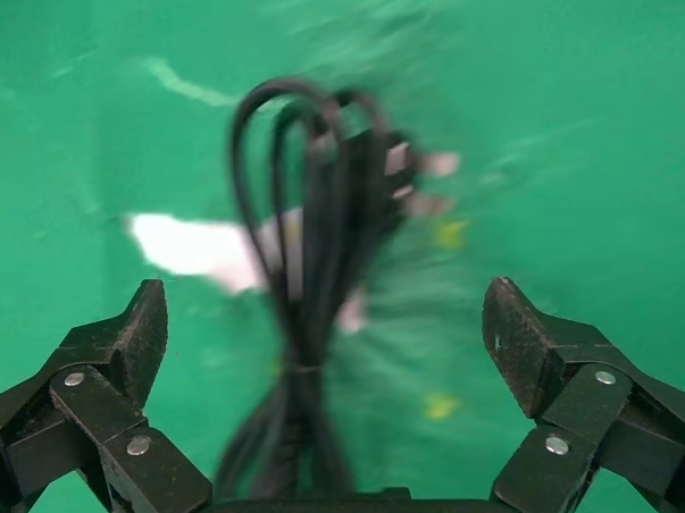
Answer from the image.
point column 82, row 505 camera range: 23.8cm.
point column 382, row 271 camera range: 20.9cm.
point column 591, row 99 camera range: 19.7cm.
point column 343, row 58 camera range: 20.8cm.
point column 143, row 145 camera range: 22.1cm.
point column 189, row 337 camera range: 22.2cm.
